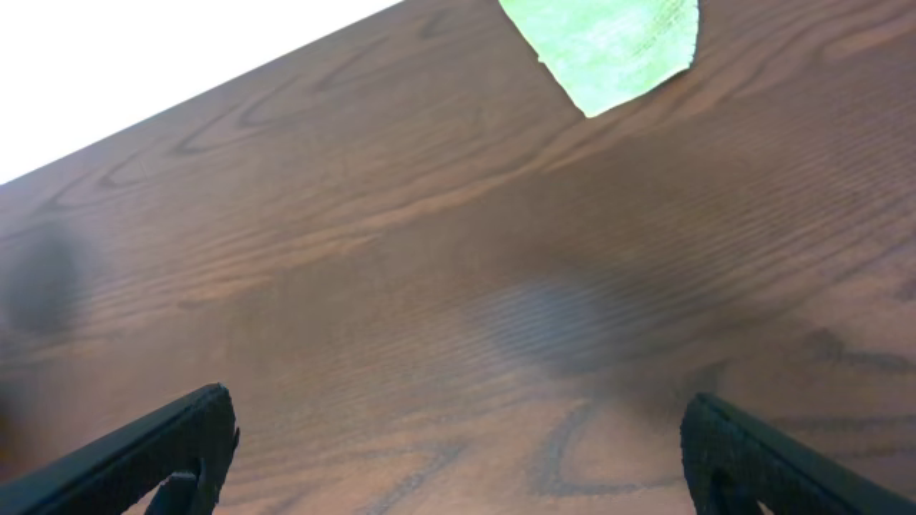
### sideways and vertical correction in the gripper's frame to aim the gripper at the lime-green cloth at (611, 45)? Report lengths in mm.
Right: 138 millimeters / up: 71 millimeters

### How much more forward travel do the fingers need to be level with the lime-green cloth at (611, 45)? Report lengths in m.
0.381 meters

